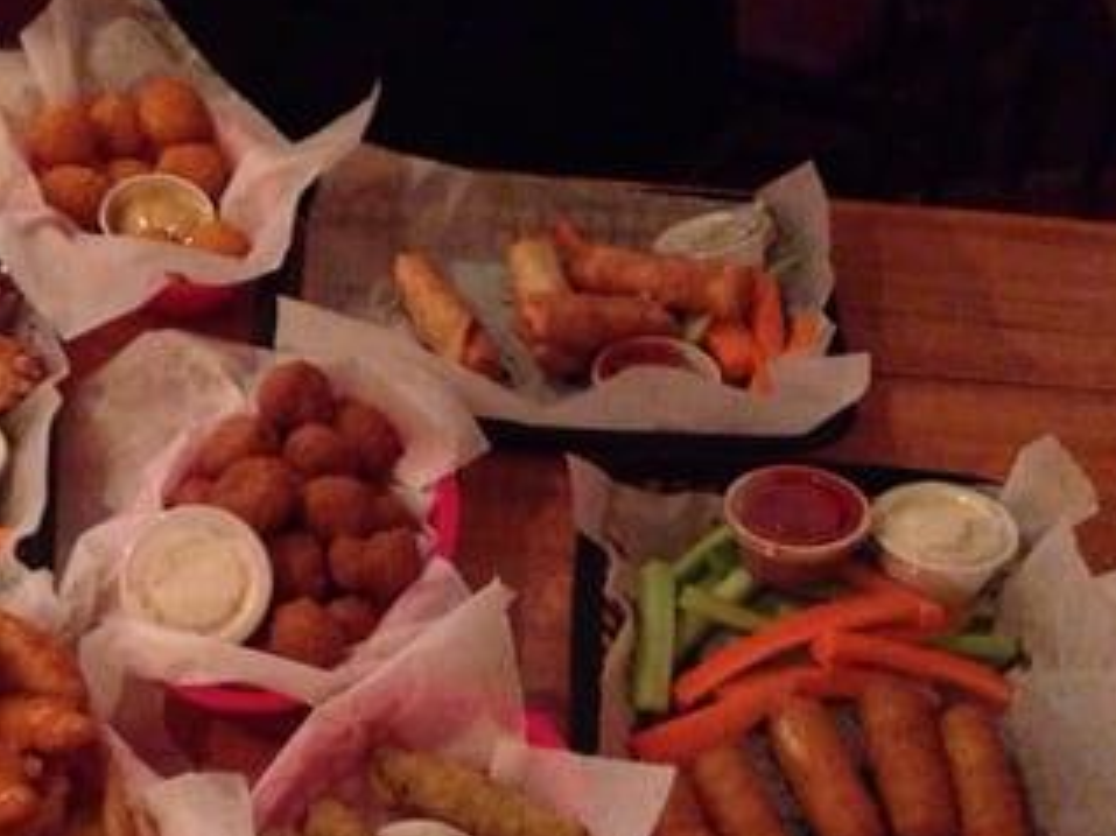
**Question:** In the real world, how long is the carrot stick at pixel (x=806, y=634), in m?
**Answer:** ~0.112 meters

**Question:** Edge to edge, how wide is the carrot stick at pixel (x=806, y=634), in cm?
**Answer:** ~1.4 centimeters

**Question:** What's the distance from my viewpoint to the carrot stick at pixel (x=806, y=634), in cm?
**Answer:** ~117.8 centimeters

